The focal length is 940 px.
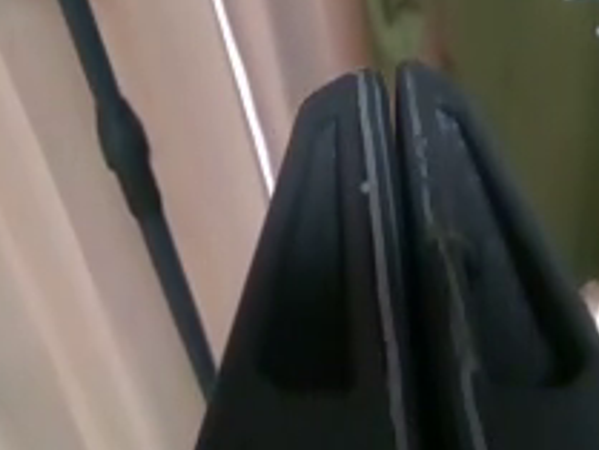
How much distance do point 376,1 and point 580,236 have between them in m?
0.31

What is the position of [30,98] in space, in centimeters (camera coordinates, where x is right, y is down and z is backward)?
(-26.2, -12.3, -90.4)

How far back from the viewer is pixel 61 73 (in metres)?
0.93

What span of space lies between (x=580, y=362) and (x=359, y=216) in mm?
30

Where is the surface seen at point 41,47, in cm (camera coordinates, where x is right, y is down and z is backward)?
(-25.1, -17.3, -90.1)

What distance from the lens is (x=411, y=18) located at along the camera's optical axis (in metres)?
0.88

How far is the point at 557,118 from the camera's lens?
0.85 meters

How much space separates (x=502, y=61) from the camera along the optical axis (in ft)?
2.79

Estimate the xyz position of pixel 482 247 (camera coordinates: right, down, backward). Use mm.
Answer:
(19, 2, -100)

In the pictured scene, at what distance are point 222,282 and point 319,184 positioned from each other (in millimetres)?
1083

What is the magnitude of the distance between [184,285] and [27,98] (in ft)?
0.89

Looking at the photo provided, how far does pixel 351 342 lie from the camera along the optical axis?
0.09m

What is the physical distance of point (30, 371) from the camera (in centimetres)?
116.4

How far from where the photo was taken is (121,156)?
0.68 m

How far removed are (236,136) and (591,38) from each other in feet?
1.31

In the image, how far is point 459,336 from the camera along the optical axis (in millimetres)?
93

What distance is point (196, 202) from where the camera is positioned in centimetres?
110.2

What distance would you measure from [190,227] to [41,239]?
0.18 metres
